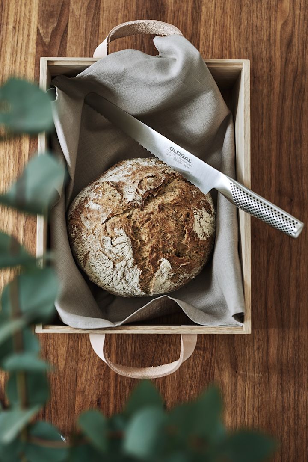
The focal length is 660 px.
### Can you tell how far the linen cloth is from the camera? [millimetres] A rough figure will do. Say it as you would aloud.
Nine hundred ninety-six millimetres

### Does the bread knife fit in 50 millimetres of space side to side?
Yes

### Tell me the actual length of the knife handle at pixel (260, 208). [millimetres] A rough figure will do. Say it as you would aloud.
One hundred twenty-two millimetres

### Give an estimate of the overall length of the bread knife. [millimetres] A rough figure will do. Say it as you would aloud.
Three hundred sixty millimetres

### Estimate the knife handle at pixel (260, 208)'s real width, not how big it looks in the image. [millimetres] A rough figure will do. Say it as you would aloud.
Twenty-seven millimetres

